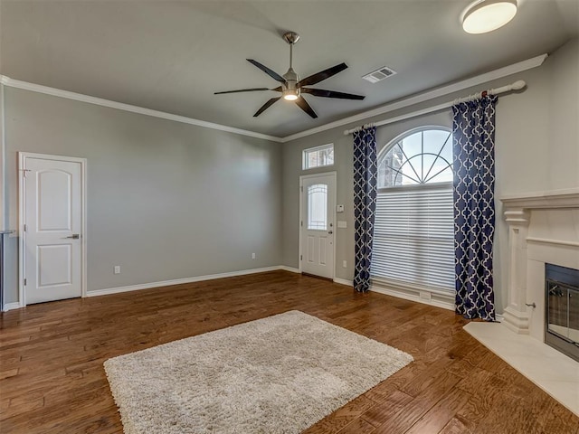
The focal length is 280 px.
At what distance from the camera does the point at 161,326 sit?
3.32 meters

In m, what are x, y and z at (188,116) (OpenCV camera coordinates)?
(-1.93, -1.93, 5.33)

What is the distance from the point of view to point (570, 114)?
2.83 m

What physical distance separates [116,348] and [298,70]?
376 centimetres

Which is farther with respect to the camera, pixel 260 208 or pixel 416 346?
pixel 260 208

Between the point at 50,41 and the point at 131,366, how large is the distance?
11.4ft

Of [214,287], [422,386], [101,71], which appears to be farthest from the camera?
[214,287]

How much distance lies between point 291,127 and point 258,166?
3.92 feet

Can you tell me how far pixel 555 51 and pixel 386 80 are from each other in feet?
5.79

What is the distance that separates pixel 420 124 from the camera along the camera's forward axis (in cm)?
431

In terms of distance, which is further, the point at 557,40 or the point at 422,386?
the point at 557,40

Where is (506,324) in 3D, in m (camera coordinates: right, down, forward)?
(2.56, 1.27, 3.28)

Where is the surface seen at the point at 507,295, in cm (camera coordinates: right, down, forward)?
(270, 97, 345)

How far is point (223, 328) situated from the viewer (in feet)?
10.8

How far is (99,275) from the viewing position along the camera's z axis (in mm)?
4574

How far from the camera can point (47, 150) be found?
4164mm

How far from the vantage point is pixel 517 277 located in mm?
3223

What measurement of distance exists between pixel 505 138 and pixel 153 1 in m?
4.11

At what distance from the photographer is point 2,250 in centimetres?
373

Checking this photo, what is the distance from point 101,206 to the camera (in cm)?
459

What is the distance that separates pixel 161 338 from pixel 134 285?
231cm

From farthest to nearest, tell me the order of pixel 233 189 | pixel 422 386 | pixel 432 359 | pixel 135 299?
1. pixel 233 189
2. pixel 135 299
3. pixel 432 359
4. pixel 422 386

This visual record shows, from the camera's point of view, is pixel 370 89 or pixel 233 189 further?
pixel 233 189
